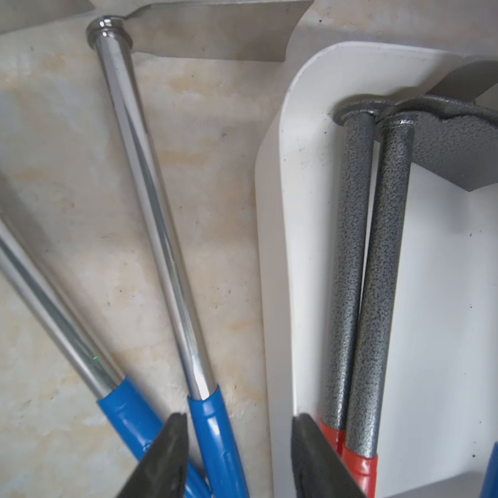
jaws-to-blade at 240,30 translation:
0.8cm to the right, 13.1cm up, 16.9cm forward
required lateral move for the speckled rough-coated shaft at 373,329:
right
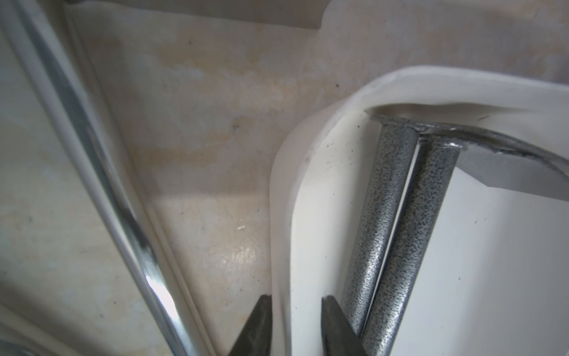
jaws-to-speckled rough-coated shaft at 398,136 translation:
6.7cm to the right, 5.7cm up, 5.9cm forward
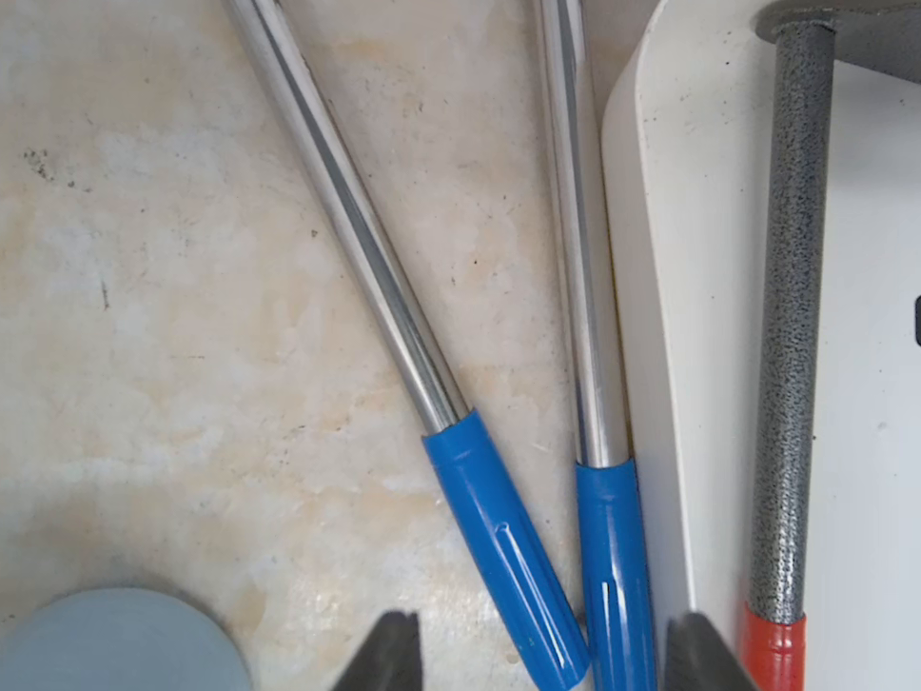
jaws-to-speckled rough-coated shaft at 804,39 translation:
11.0cm to the right, 4.6cm up, 19.0cm forward
